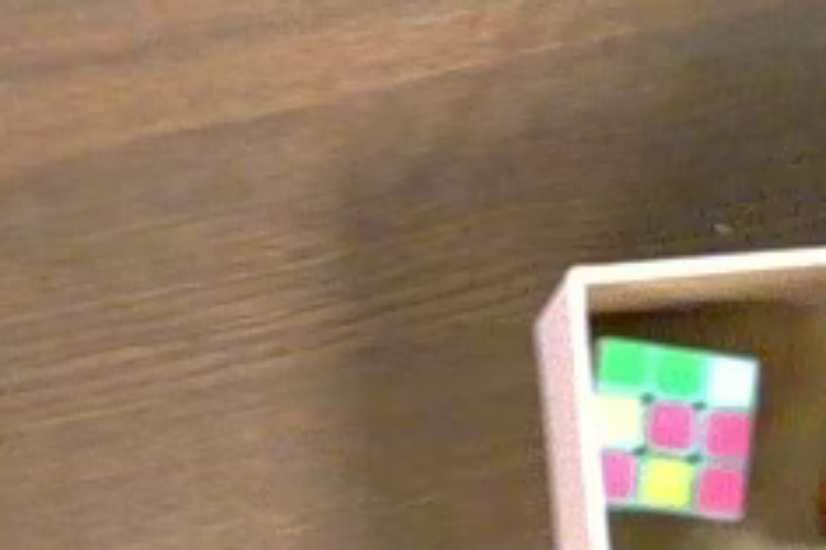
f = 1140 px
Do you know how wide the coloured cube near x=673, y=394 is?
Around 54 mm across.
